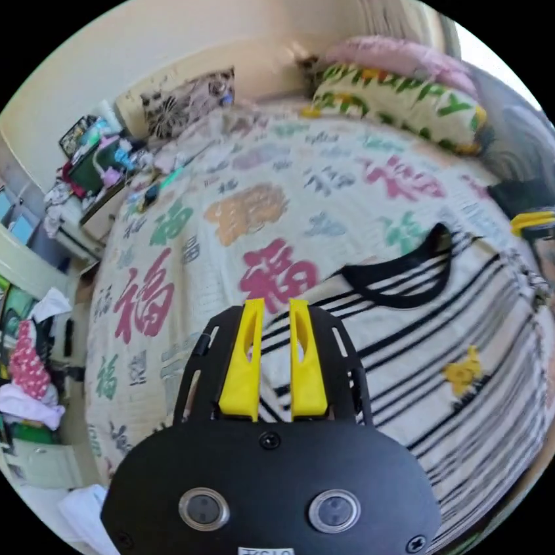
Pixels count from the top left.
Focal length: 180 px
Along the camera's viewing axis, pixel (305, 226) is 14.0 inches out.
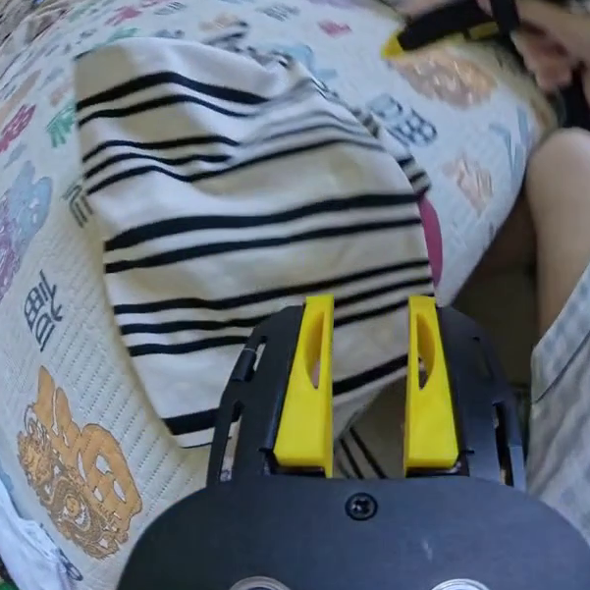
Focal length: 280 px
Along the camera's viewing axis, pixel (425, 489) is 1.7 inches out.
